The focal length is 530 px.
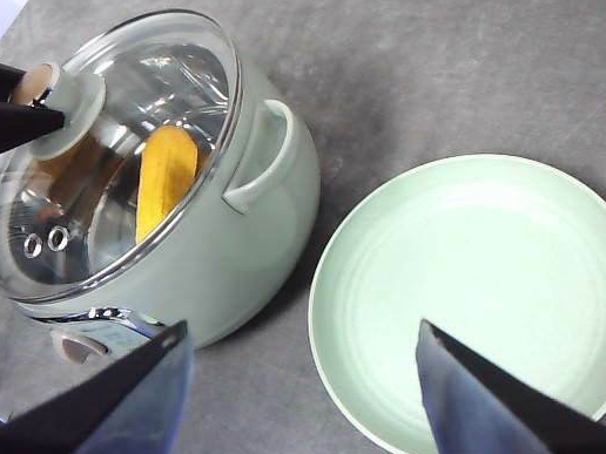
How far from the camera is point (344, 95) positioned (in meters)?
0.489

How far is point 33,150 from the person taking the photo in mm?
377

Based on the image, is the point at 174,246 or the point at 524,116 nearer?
the point at 174,246

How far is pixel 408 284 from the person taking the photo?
36.6 centimetres

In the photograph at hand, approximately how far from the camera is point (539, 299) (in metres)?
0.320

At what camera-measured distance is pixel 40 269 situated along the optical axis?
0.400 m

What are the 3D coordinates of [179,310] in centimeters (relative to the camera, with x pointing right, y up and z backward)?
(-8.1, -5.5, -34.6)

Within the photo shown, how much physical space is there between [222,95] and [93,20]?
1.636ft

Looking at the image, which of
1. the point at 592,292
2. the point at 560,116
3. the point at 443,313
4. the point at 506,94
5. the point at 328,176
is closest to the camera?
the point at 592,292

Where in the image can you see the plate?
[485, 304]

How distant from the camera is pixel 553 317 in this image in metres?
0.312

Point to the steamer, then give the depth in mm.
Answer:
[248, 245], 349 mm

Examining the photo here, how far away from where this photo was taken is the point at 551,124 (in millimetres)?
376

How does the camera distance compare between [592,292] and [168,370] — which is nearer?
[168,370]

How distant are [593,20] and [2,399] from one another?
61.1 centimetres

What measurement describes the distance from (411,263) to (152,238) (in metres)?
0.177

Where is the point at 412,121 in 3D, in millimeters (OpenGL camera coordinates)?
(90, 87, -437)

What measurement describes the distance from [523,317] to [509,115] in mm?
159

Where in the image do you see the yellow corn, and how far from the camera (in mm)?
[167, 182], 401 mm

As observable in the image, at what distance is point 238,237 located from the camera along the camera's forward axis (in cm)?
34.0
